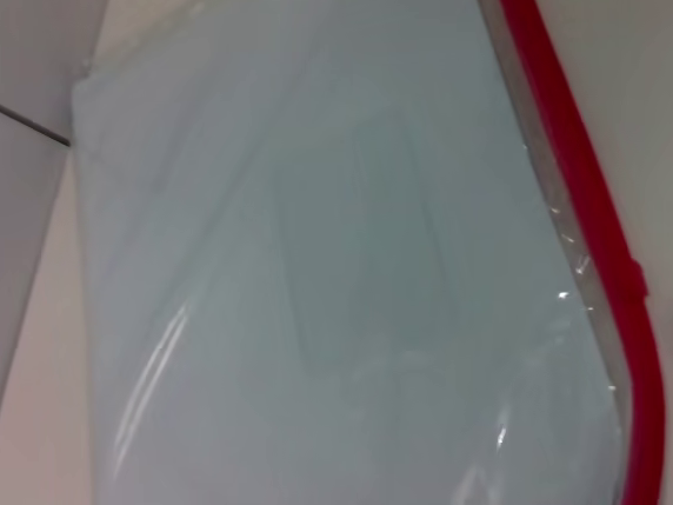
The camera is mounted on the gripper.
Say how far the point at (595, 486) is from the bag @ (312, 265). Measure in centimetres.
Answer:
Around 12.5 cm
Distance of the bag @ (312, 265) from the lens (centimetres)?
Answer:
Around 27.5 cm
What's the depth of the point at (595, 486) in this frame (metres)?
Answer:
Around 0.202 m
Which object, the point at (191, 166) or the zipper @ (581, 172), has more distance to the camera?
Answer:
The point at (191, 166)
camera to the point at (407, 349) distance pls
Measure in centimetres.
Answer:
Around 24.4 cm
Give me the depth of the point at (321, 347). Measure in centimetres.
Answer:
Around 26.2 cm
